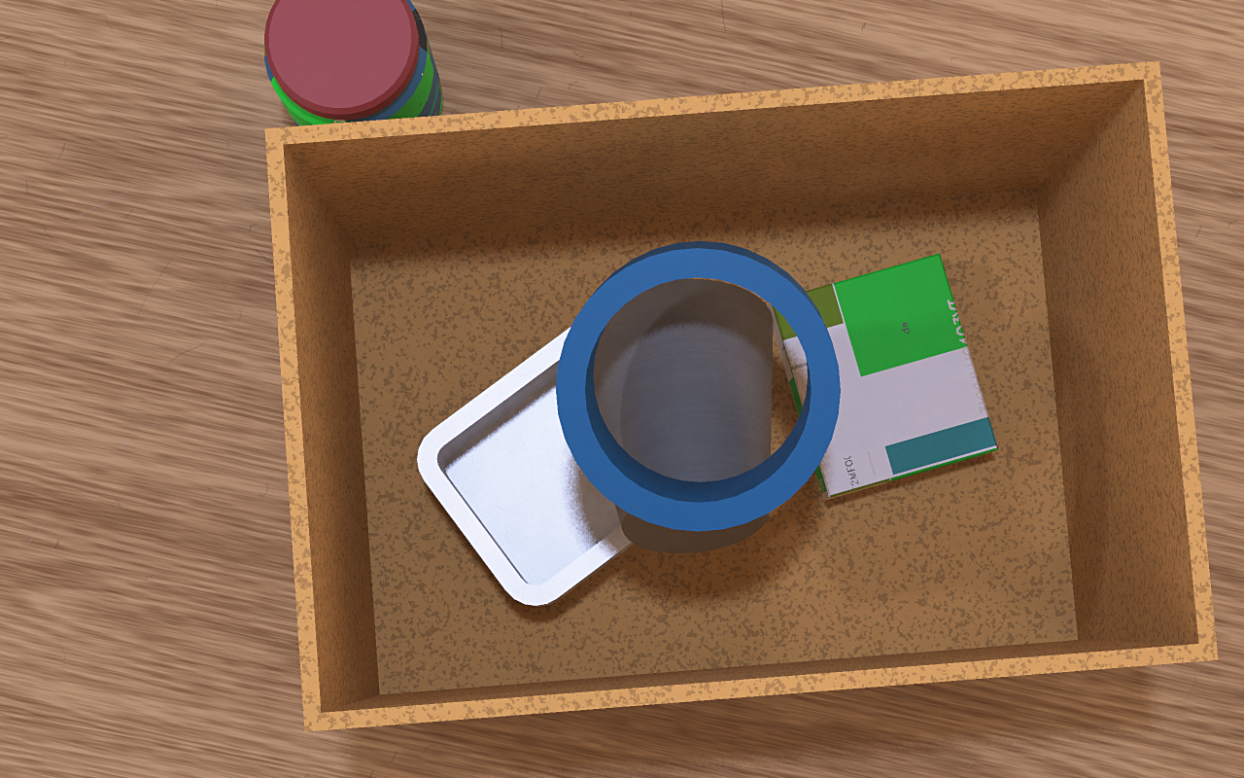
What depth would a depth sensor at the camera report for the spot at (722, 371)?
1. 93.3 cm
2. 197.4 cm
3. 20.8 cm
4. 44.1 cm
1.
How far does the camera sit from the jar @ (351, 60)?
1. 50.7 cm
2. 26.7 cm
3. 96.1 cm
3.
Compute the depth of the cup @ (688, 394) in camera coordinates.
1. 92.6 cm
2. 162.3 cm
1.
What's the distance to the box @ (893, 377) from the camera position?
1. 103.8 cm
2. 207.1 cm
1.
Which is closer: the spot at (1150, 613), the spot at (1057, 344)?
1. the spot at (1057, 344)
2. the spot at (1150, 613)
2.
If you stretched a string from the box @ (893, 377) straight to the cup @ (688, 394), how long would it be?
1. 14.1 cm
2. 4.1 cm
3. 7.6 cm
4. 26.2 cm
1.
Looking at this photo, what's the depth of the spot at (543, 233)?
1. 107.1 cm
2. 57.7 cm
1.
